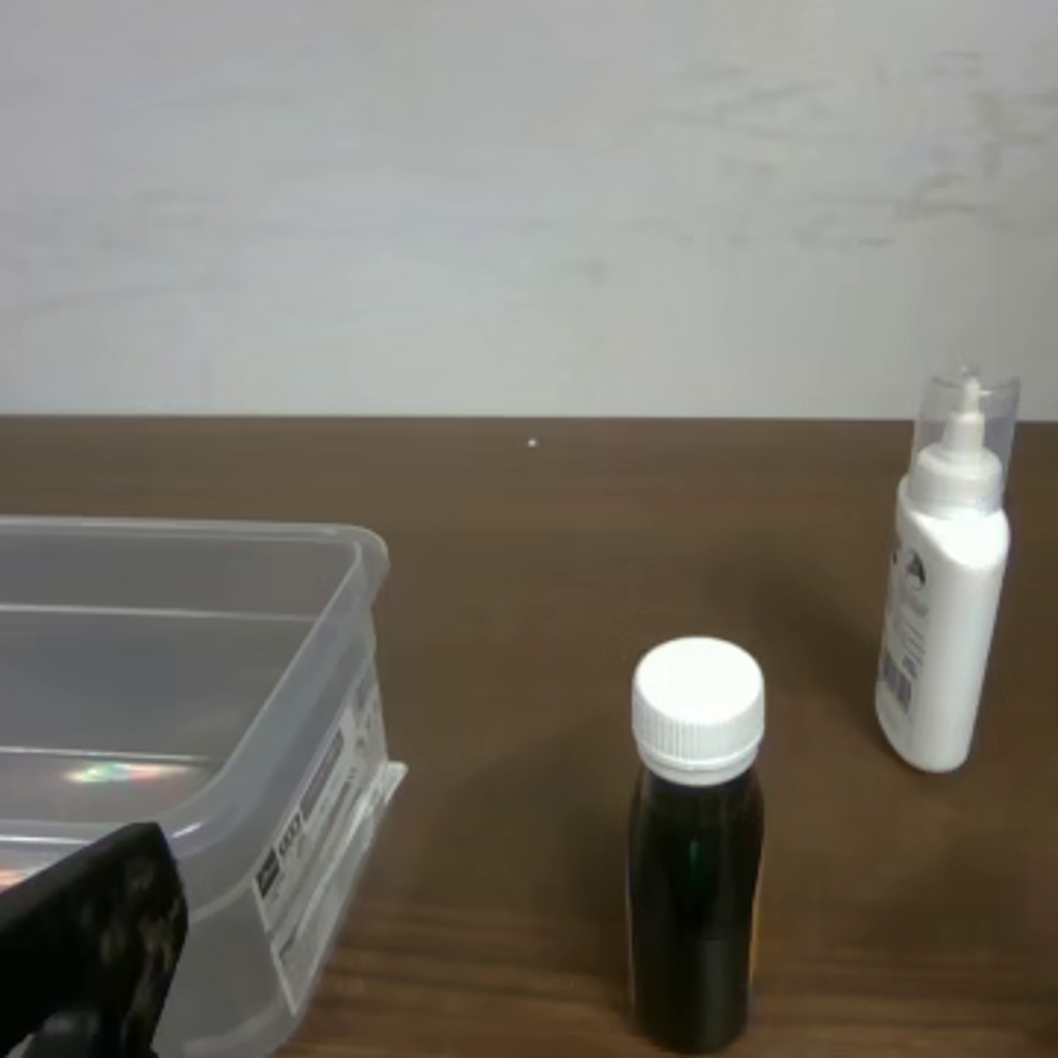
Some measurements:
Compare the depth of the container near 4,686 and the white spray bottle; which is closer to the camera?
=> the white spray bottle
